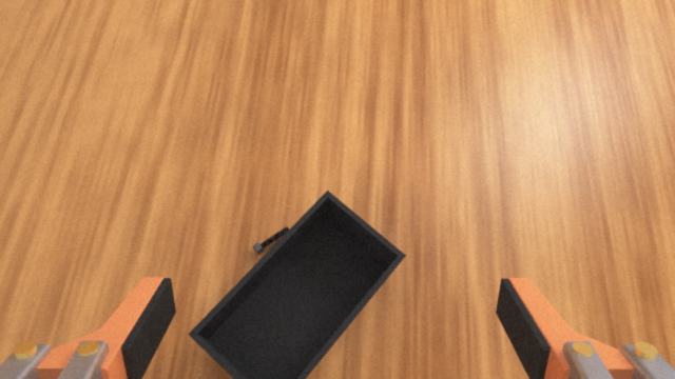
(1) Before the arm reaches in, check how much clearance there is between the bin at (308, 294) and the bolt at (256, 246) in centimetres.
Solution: 0.5
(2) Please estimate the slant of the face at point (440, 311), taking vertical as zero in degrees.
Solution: 90
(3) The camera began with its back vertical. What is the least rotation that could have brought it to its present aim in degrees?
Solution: 66
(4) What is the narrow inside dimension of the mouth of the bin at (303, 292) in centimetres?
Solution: 3.9
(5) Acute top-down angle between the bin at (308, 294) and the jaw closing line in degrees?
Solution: 50
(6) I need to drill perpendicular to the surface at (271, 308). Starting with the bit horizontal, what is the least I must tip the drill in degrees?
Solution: 90
